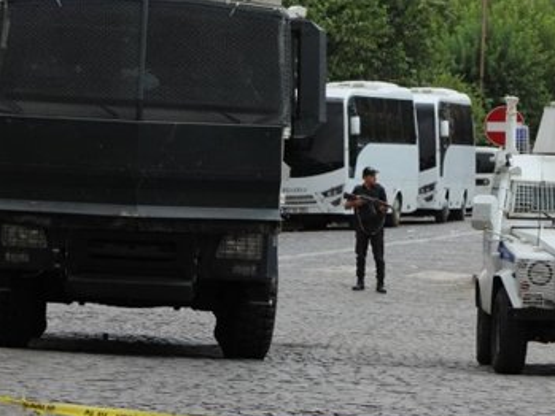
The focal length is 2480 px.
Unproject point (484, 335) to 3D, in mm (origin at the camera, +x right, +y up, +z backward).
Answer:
(1753, -1086, -20991)

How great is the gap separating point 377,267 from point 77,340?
12.5 metres

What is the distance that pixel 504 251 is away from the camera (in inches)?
803

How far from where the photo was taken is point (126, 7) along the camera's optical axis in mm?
19509

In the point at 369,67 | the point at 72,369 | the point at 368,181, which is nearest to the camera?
the point at 72,369

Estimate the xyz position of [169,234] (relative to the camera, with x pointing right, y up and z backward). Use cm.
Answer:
(-83, -20, -1911)

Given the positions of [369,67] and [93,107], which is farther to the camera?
[369,67]

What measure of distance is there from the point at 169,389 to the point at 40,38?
4.04 meters

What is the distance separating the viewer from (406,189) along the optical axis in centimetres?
6024

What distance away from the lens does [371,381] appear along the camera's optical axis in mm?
17946

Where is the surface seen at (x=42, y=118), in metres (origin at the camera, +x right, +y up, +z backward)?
(-1.80, 0.69, -19.00)

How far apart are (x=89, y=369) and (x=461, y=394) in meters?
2.69

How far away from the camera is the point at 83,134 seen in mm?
19022

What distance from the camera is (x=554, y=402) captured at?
1677 cm

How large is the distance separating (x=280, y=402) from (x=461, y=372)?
4.32 metres

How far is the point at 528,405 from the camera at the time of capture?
16.4 metres

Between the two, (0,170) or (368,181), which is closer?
(0,170)

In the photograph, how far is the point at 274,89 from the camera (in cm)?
1935

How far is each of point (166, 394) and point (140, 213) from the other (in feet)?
10.8

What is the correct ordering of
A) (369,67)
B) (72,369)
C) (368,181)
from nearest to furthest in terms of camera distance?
(72,369)
(368,181)
(369,67)

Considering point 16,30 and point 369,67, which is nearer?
point 16,30

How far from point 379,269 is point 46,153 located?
49.9ft

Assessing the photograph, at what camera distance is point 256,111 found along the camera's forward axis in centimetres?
1928
